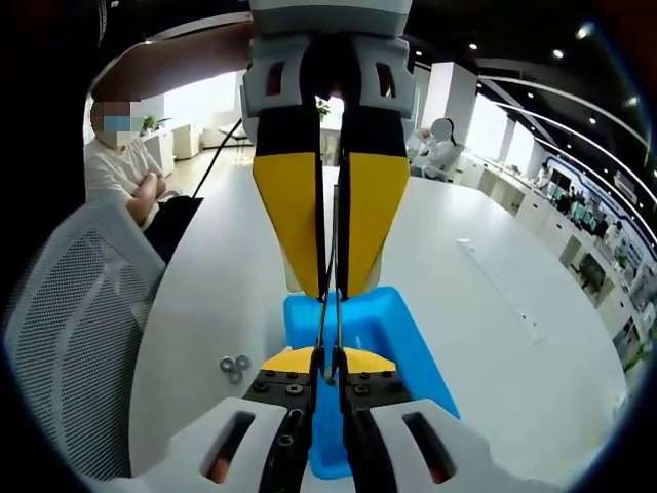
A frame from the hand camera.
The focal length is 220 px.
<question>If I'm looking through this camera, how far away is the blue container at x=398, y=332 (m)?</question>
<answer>0.210 m</answer>
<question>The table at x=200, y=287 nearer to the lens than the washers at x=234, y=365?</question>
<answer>no</answer>
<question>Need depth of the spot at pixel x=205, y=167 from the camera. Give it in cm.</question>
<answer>274.4 cm</answer>
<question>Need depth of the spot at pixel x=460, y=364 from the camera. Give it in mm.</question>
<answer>207 mm</answer>
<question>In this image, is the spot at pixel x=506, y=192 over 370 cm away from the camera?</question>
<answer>no</answer>
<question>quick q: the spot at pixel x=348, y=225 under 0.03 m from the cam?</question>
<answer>no</answer>
